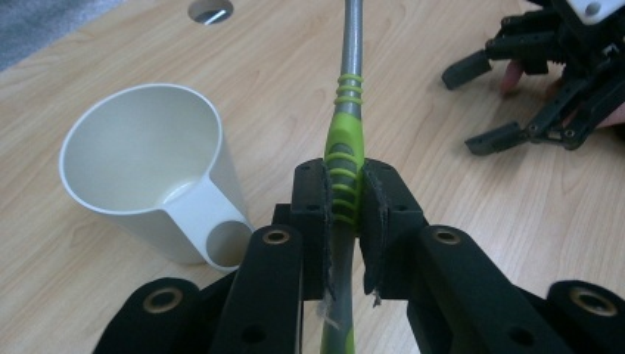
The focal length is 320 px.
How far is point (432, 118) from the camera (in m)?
0.289
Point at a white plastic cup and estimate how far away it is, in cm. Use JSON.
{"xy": [140, 158], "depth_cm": 19.8}
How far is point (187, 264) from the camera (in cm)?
21.8
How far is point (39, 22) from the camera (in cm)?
117.9
